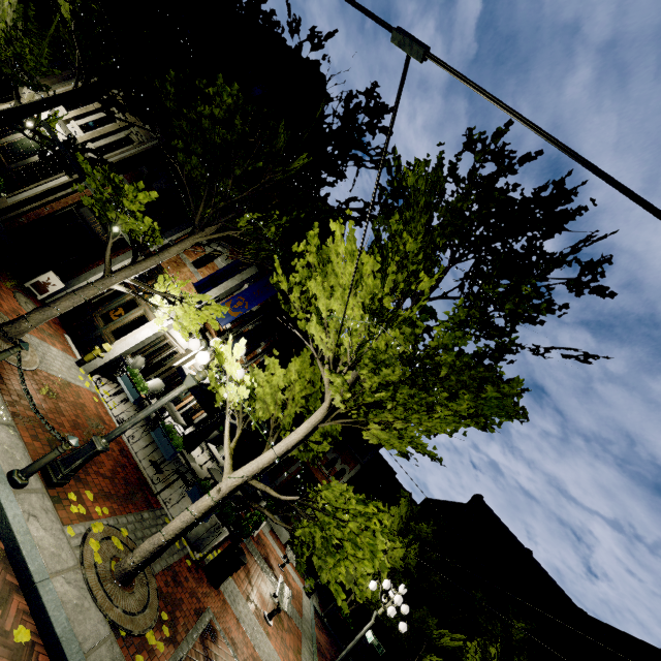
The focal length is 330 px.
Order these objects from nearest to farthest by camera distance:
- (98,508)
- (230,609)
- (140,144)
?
(98,508), (230,609), (140,144)

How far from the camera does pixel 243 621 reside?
326 inches

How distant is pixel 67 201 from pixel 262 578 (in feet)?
51.4

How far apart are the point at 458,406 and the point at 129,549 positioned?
6304 mm

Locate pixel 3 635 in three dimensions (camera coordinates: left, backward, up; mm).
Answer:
(3373, -3410, -3149)

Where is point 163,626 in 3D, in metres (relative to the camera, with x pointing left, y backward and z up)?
(2.76, -5.46, -4.89)

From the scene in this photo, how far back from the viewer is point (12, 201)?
37.9 ft

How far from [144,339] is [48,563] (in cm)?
684

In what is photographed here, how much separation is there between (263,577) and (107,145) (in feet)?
58.7

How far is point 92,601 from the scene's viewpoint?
4.49 m

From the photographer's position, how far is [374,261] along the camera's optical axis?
16.6 ft

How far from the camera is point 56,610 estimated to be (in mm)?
3914

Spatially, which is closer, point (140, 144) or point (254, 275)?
point (254, 275)

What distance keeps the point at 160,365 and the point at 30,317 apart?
580 cm

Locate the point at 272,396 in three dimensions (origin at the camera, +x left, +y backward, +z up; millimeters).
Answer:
(1124, -6367, -1263)

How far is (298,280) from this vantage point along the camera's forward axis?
22.4 ft

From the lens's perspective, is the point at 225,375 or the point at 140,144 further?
the point at 140,144

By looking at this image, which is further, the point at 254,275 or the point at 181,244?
the point at 254,275

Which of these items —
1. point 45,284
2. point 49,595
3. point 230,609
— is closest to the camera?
point 49,595

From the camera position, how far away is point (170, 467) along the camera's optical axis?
10922 millimetres

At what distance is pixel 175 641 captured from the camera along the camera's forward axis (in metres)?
5.53

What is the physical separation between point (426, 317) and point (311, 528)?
146 inches

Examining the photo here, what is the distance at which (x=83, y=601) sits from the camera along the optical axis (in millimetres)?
4355
